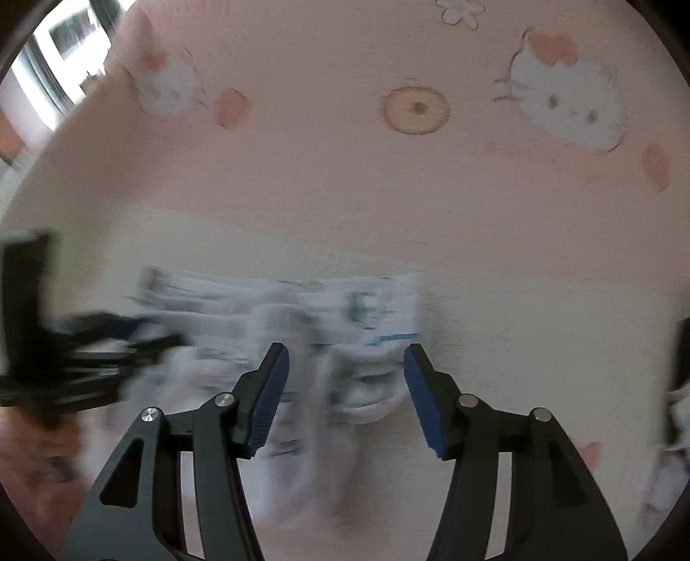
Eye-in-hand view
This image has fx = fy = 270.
**Question:** Depth of point (519, 460) from the viewer in centimetres? Just the number.
**Answer:** 5.2

**Question:** What's the depth of point (516, 418) in this frame in centimetres? Just the number.
**Answer:** 6.5

**Question:** What's the camera's distance to point (469, 418) in centimetres? Just the number.
**Answer:** 6.5

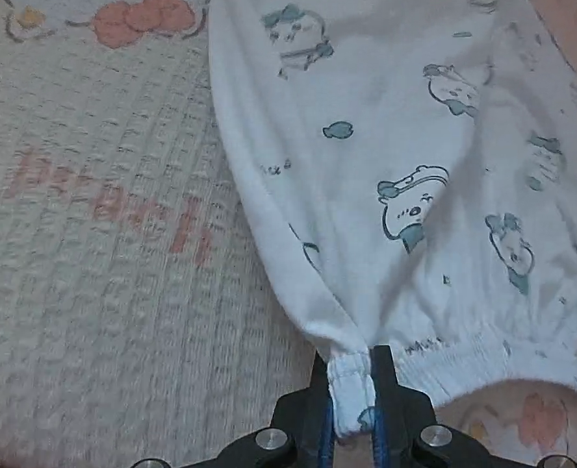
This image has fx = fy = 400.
**Question:** Depth of point (123, 254) from the viewer in centimetres? Just the number.
**Answer:** 12.8

**Question:** What's the depth of point (427, 152) in this frame in centimetres? Just the number.
**Answer:** 16.3

**Question:** What's the camera's distance to point (430, 290) in centimetres? Just the number.
**Answer:** 14.5

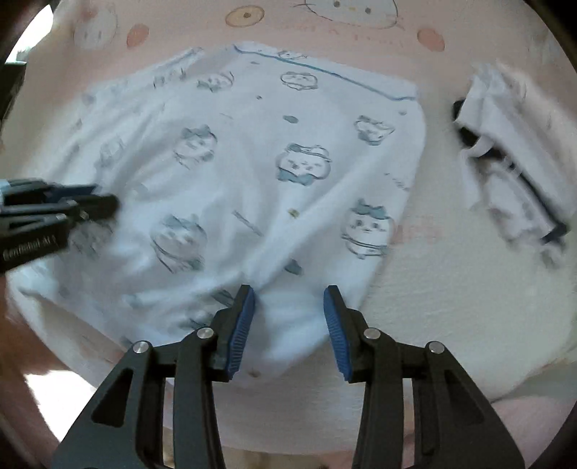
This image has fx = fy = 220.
**Question:** Depth of point (283, 287) from the viewer in centimetres? Just the number.
**Answer:** 11.5

**Question:** What's the depth of point (342, 343) in this frame in centimetres? Just the number.
**Answer:** 7.8

**Question:** What's the camera's distance to point (285, 145) in centimetres? Just the number.
**Answer:** 13.5

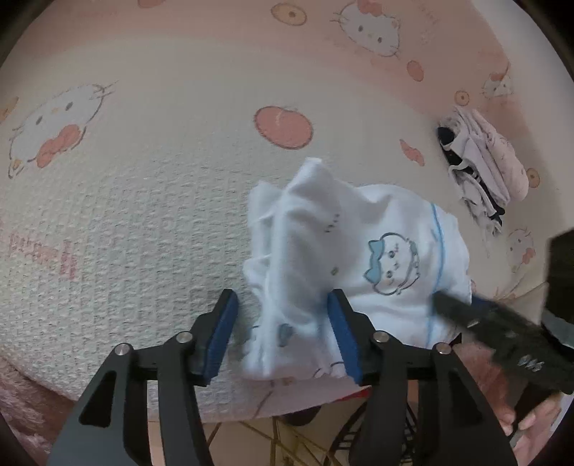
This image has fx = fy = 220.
**Question:** Depth of point (415, 185) from the viewer in centimetres? Just the number.
**Answer:** 21.6

**Question:** What's the depth of point (439, 152) in this frame in centimetres? Just the number.
**Answer:** 28.1

**Question:** What's the camera's distance to point (202, 141) in centimetres? Just the number.
**Answer:** 14.0

